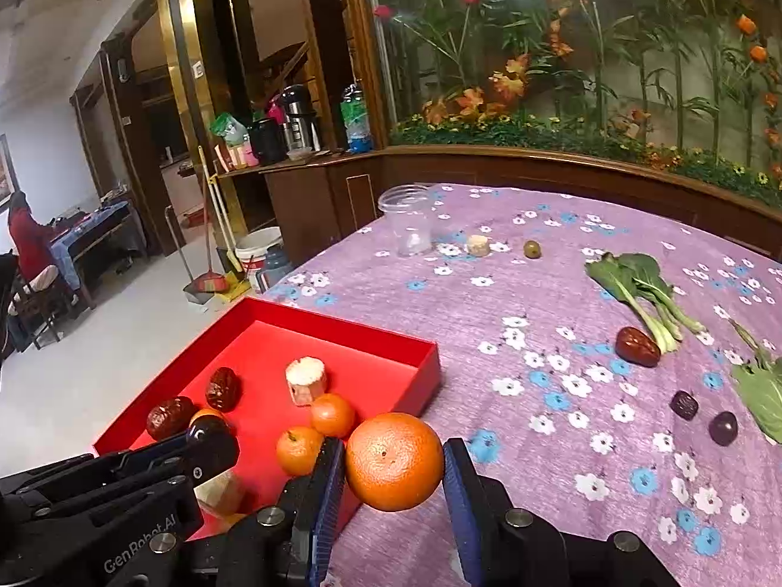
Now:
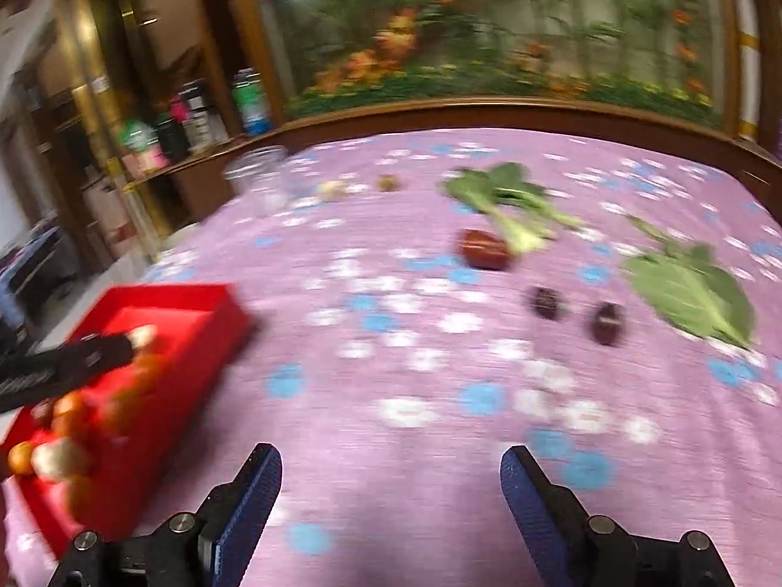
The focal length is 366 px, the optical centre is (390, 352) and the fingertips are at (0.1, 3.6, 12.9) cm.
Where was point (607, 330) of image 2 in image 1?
[724, 433]
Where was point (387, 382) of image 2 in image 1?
[573, 459]
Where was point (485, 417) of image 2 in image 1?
[648, 497]
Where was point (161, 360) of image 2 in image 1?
[348, 405]
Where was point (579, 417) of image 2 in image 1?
[704, 501]
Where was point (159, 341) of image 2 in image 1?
[328, 377]
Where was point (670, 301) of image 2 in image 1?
[762, 410]
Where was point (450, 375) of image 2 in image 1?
[620, 459]
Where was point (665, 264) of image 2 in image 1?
[760, 376]
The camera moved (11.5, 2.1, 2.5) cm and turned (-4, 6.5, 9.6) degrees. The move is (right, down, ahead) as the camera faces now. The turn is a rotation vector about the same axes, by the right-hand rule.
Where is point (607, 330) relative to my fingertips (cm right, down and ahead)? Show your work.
In image 1: (724, 433)
Lens distortion: too large to triangulate
Depth: about 19.9 cm
Right of the camera: about 13.6 cm
Down from the camera: about -1.4 cm
From the fingertips = (right, down, depth) - fingertips = (13.6, -1.4, 19.9) - (0.1, 3.6, 12.9) = (13.5, -5.0, 7.0) cm
Between the fingers? no
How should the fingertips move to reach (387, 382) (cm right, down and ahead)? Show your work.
In image 1: (573, 459)
Lens distortion: too large to triangulate
Depth: about 21.9 cm
Right of the camera = (x - centre x) * depth / focal length = (387 - 390) * 21.9 / 366 = -0.2 cm
Down from the camera = (y - centre y) * depth / focal length = (382 - 352) * 21.9 / 366 = 1.8 cm
From the fingertips = (right, down, depth) - fingertips = (-0.2, 1.8, 21.9) - (0.1, 3.6, 12.9) = (-0.3, -1.8, 9.0) cm
Between the fingers? no
